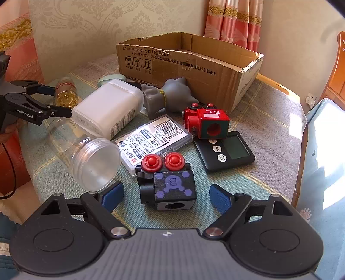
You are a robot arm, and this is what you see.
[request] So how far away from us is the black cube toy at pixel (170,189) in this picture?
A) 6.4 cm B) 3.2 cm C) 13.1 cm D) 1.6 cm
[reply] C)
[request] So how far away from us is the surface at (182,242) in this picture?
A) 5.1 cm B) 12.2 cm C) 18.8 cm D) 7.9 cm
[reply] A)
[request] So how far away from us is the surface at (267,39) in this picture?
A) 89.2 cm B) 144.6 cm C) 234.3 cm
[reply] A)
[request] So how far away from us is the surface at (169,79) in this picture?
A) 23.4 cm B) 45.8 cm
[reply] A)
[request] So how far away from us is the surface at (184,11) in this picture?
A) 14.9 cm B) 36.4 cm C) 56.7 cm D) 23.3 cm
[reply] C)
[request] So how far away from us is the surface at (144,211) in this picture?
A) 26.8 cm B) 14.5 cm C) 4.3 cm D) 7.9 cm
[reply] B)
